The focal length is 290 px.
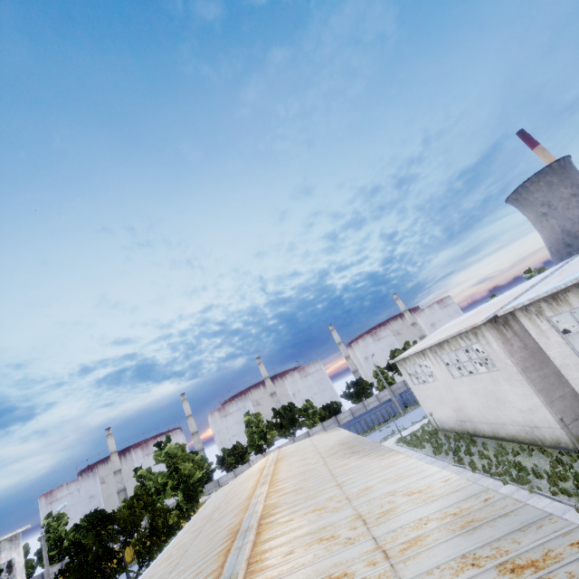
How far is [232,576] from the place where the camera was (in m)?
7.20

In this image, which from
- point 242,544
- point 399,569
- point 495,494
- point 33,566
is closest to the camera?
point 399,569

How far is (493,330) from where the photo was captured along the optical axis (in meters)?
18.0

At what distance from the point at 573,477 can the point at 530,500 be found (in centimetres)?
221

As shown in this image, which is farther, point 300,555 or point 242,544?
point 242,544

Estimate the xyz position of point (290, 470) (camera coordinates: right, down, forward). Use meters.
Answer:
(0.08, 10.44, 16.66)

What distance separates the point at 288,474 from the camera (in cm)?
1599

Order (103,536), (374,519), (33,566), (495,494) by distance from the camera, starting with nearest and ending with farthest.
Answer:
(495,494) → (374,519) → (103,536) → (33,566)

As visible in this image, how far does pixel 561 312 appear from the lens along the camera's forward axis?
13.4 metres

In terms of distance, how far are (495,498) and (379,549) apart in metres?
2.80

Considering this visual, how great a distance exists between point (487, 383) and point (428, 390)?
9.19 meters

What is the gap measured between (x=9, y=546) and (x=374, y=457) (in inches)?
1554

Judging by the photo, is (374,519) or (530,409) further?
(530,409)

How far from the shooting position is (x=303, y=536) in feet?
25.9

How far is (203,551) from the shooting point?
1089cm

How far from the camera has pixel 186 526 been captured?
18.7 m

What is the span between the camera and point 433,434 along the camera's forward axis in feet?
94.2

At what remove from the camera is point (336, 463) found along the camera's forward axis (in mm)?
14562

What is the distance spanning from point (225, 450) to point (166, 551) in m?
44.3

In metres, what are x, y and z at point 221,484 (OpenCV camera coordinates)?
(-11.73, 33.48, 49.72)

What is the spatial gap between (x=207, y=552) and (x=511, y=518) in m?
10.0

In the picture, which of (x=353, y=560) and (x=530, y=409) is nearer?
(x=353, y=560)

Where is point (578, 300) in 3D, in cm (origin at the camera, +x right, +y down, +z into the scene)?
(1239, 48, 1241)
